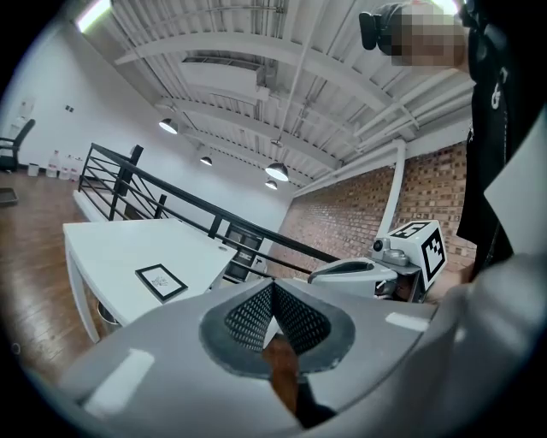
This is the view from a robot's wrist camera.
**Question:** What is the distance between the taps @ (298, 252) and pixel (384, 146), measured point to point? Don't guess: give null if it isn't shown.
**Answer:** null

**Question:** whether pixel (302, 142) is farther from the viewer than pixel (199, 189)
Write 1 for yes and 0 for no.
**Answer:** 0

**Question:** Give me the range from the camera to pixel (225, 305).
**Answer:** 0.06 m

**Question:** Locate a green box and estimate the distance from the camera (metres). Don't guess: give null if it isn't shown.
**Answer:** null

**Question:** Point to a brick wall, then give the depth in metres. Don't guess: give null if it isn't shown.
**Answer:** (359, 204), 1.64 m

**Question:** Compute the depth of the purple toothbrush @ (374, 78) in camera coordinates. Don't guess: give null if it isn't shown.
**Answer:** null

